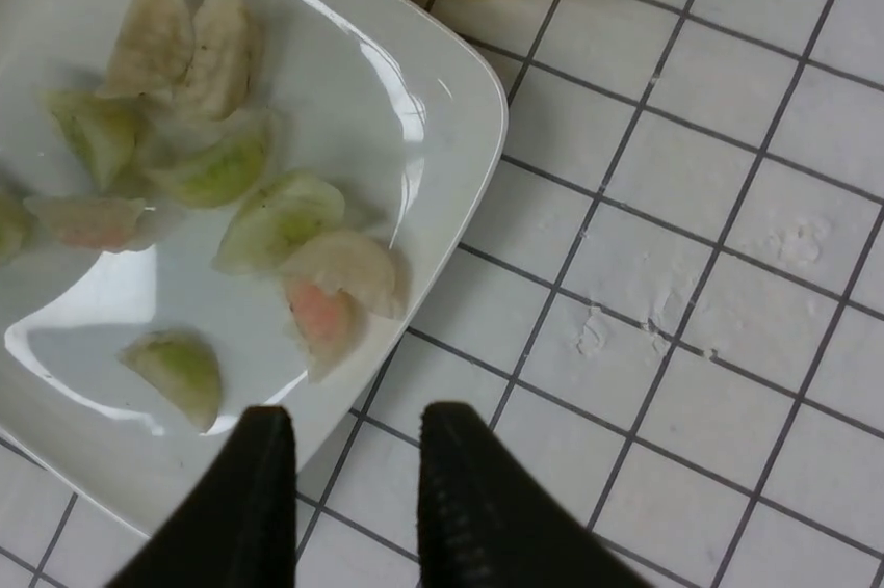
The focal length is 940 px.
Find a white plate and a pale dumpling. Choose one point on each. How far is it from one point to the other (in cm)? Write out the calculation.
White plate: pixel (382, 92), depth: about 39.3 cm
Pale dumpling: pixel (156, 38), depth: about 40.0 cm
Offset across the image: about 9.8 cm
Depth offset = 40.0 - 39.3 = 0.7 cm
Total distance = sqrt(offset across the image^2 + depth offset^2) = sqrt(9.8^2 + 0.7^2) = 9.8 cm
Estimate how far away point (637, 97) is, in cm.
38.0
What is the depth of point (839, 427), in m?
0.349
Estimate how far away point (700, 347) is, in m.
0.363
